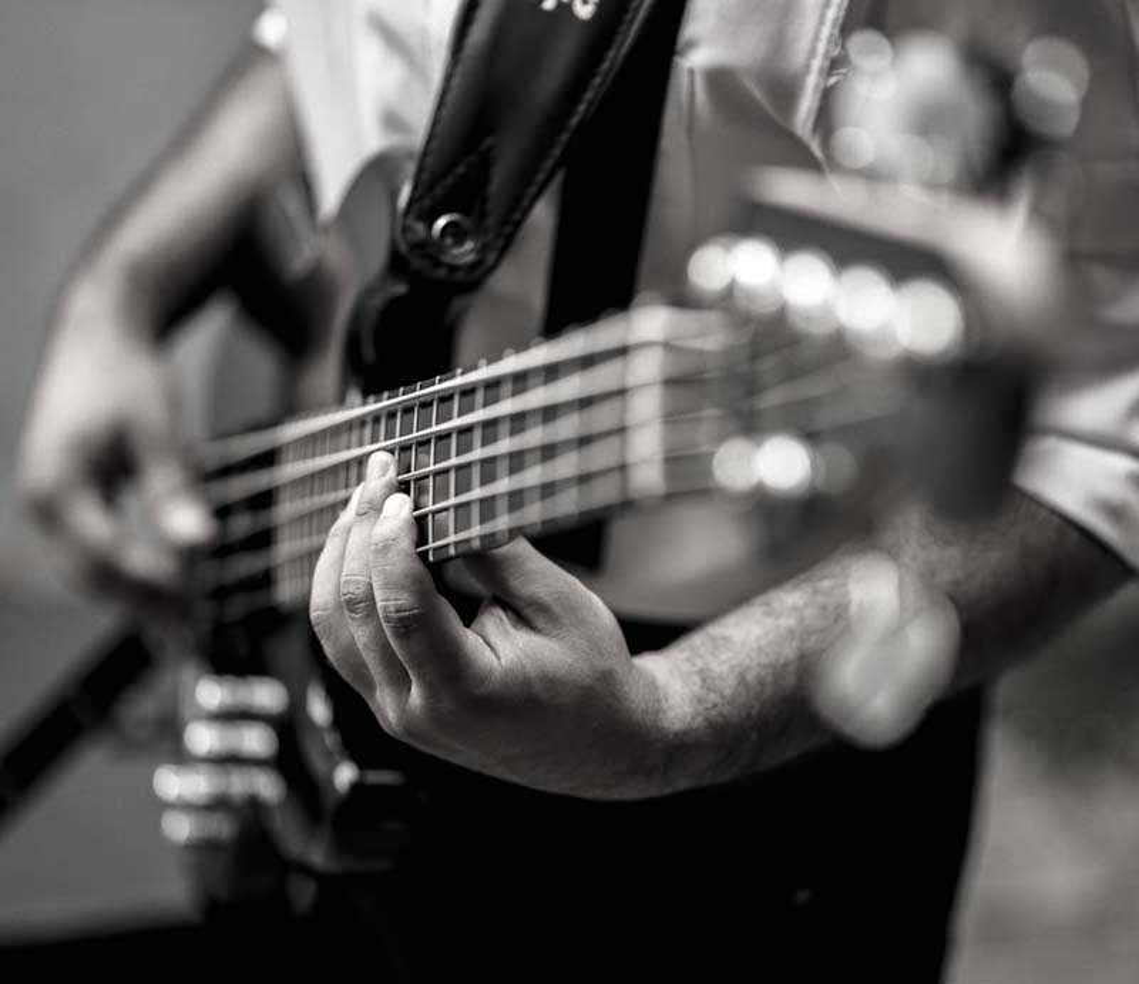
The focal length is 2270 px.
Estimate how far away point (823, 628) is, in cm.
86.6
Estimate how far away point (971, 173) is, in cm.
65.5
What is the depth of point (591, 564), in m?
0.981
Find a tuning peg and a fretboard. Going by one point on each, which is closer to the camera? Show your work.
Tuning peg: pixel (1051, 89), depth: about 67.1 cm
Fretboard: pixel (479, 454), depth: about 75.7 cm
Compare the depths: 67.1 < 75.7
Answer: tuning peg
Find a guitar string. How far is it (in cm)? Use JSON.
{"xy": [540, 504], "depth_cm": 73.3}
